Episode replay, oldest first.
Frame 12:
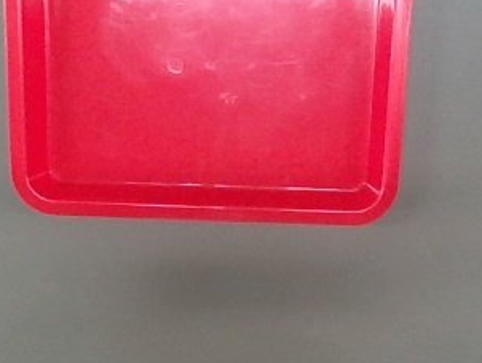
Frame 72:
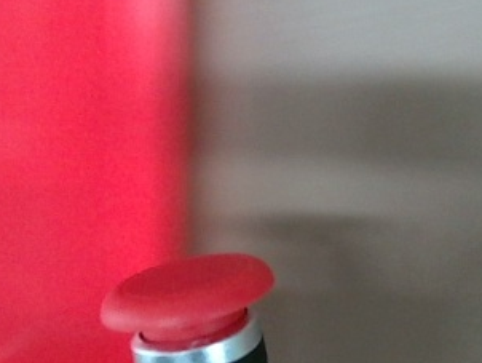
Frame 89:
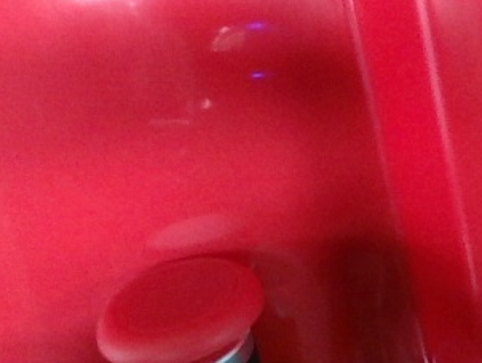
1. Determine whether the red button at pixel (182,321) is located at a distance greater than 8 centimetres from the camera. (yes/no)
Yes.
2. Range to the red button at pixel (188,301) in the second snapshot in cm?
~13.1 centimetres.
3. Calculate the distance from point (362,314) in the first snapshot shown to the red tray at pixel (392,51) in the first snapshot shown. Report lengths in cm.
~24.2 centimetres.
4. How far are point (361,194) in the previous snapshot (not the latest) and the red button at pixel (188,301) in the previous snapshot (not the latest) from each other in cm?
~10.9 centimetres.
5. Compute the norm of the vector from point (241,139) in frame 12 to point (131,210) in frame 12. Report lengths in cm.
~11.3 centimetres.
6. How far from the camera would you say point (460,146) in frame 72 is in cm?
~21.0 centimetres.
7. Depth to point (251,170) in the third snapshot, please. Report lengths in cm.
~14.9 centimetres.
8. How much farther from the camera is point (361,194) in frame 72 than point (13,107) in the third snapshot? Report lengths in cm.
7.5 centimetres.
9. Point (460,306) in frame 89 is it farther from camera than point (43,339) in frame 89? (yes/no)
No.
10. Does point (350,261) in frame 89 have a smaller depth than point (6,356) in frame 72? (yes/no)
Yes.
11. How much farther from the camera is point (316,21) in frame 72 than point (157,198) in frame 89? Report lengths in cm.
5.8 centimetres.
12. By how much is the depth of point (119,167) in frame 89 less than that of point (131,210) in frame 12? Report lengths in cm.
38.4 centimetres.
